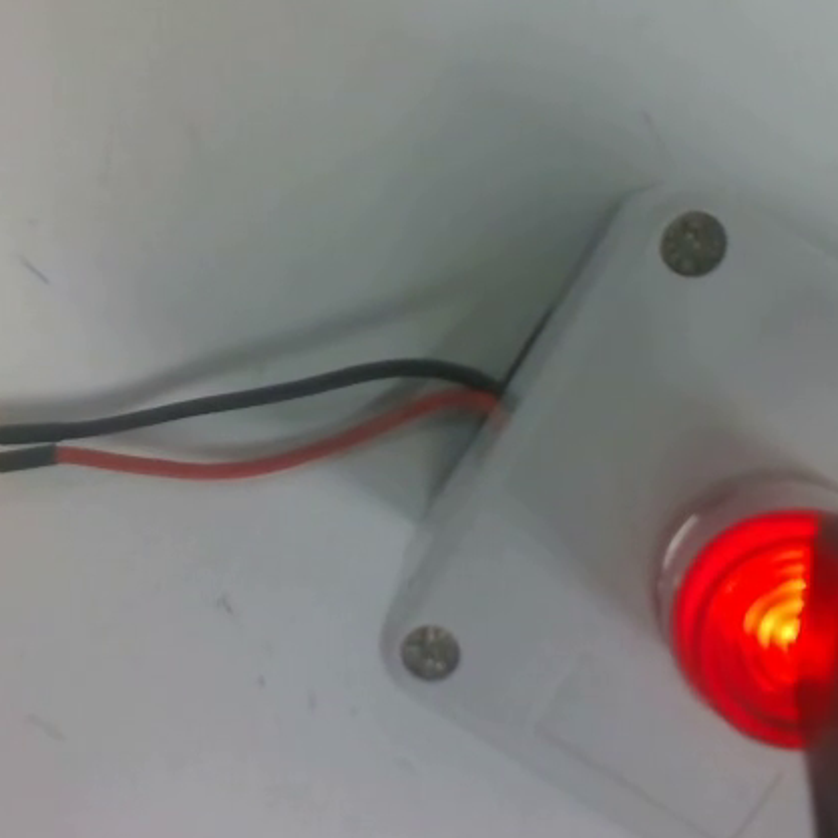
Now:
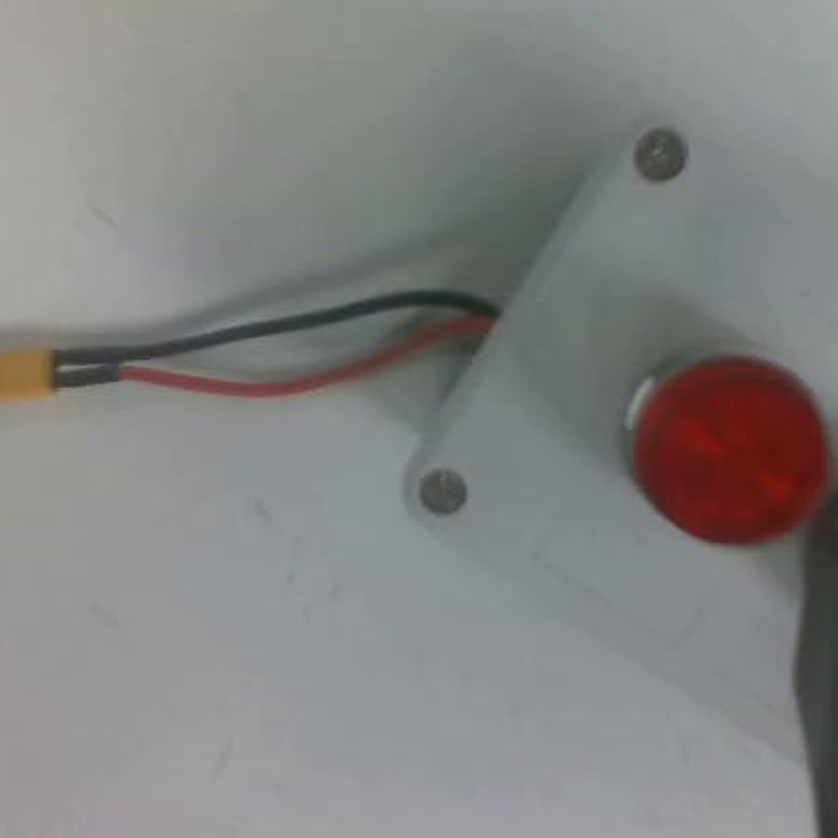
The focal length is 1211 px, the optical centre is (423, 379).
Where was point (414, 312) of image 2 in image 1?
[398, 383]
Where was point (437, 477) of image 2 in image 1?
[422, 636]
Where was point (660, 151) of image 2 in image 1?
[692, 238]
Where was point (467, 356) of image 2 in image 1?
[460, 431]
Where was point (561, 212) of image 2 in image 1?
[569, 263]
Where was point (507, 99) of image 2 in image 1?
[503, 131]
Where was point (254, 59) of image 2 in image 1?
[202, 86]
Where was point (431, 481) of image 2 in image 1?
[415, 640]
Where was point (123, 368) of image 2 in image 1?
[61, 449]
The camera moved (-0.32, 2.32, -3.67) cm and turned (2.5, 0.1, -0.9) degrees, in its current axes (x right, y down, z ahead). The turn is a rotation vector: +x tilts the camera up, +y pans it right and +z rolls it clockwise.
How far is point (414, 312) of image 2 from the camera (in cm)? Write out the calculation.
In image 1: (398, 383)
Lens distortion: small
Corrected for the turn = (398, 383) rotated by (-2.5, -0.1, 0.9) degrees = (395, 435)
Shift in y = 435 − 312 = 123 px
Pixels from centre = 435 − 379 = 56 px
Depth = (focal length × move down − pixels from centre × move ahead) / shift = (1211 × 2.32 − 56 × (-3.67)) / 123 = (2809.52 − (-205.52)) / 123 = 3015.04 / 123 = 24.5 cm
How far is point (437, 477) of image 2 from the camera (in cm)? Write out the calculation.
In image 1: (422, 636)
Lens distortion: small
Corrected for the turn = (422, 636) rotated by (-2.5, -0.1, 0.9) degrees = (415, 692)
Shift in y = 692 − 477 = 215 px
Pixels from centre = 692 − 379 = 313 px
Depth = (focal length × move down − pixels from centre × move ahead) / shift = (1211 × 2.32 − 313 × (-3.67)) / 215 = (2809.52 − (-1148.71)) / 215 = 3958.23 / 215 = 18.4 cm
